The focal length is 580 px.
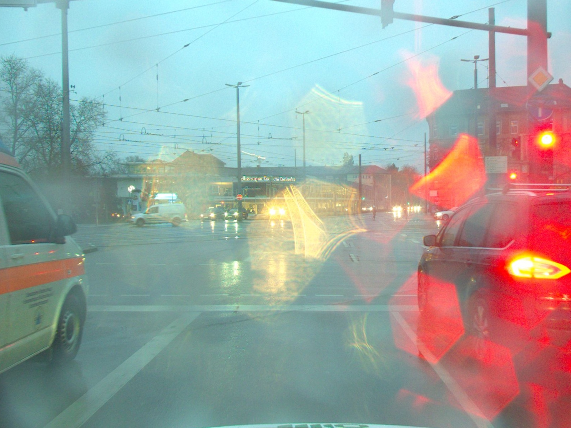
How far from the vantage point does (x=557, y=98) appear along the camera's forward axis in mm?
12747

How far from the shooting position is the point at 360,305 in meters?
9.35

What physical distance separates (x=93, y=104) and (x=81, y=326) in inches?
351

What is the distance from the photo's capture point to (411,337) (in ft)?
23.7

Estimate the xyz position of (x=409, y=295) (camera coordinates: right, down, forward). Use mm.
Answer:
(2279, 1420, 10523)

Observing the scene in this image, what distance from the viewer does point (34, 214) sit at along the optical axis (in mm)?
4905

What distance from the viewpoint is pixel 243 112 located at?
59763 mm

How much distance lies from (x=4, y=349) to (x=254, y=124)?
56.7 m

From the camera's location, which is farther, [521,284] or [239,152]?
[239,152]

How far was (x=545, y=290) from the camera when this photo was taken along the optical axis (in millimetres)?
4994

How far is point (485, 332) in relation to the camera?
200 inches

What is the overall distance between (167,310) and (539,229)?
5697 mm

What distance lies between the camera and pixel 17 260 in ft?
14.9

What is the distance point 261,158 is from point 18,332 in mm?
56397

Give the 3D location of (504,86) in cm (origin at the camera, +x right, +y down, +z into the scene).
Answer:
(500, -276, 1306)

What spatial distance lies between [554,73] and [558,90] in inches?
14.8

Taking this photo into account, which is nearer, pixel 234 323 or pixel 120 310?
pixel 234 323

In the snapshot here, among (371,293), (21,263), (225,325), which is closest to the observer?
(21,263)

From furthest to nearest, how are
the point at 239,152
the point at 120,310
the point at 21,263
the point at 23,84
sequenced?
the point at 239,152 > the point at 23,84 > the point at 120,310 > the point at 21,263

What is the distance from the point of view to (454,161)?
13.5 meters

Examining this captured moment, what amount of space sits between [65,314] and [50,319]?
477 mm

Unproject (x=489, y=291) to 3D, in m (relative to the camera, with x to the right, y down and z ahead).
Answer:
(1.81, 0.65, 5.09)

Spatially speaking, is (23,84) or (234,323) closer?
(234,323)
